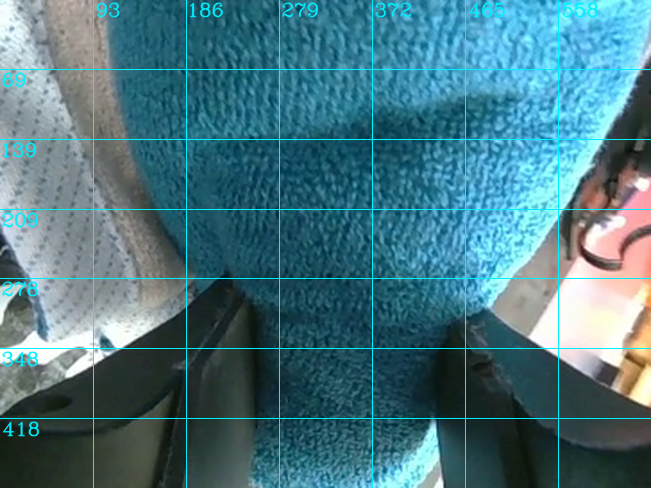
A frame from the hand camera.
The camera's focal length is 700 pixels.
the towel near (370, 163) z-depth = 0.094 meters
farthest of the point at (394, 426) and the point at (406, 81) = The point at (394, 426)
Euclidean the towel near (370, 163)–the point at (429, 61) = 0.017 meters
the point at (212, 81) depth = 0.093 meters
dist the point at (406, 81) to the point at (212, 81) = 0.026 meters
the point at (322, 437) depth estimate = 0.131 meters
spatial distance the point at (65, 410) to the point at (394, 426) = 0.071 meters
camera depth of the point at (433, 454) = 0.142 meters
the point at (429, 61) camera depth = 0.083 meters
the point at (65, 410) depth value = 0.071 meters
